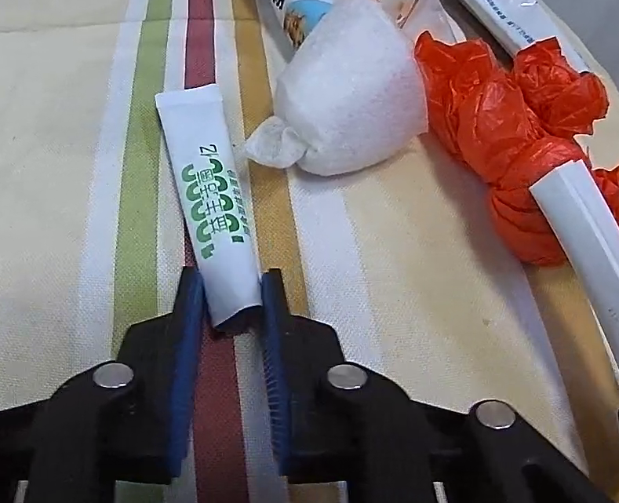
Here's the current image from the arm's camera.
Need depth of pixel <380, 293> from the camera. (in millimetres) Roughly 137 mm from the viewpoint.
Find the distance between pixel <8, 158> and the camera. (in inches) Its depth is about 5.4 in.
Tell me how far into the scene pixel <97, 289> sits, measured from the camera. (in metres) It's roughly 0.122 m from the lens.
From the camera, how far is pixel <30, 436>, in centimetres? 6.7 cm.
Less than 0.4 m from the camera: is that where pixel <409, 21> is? Yes.
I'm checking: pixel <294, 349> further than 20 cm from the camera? No.
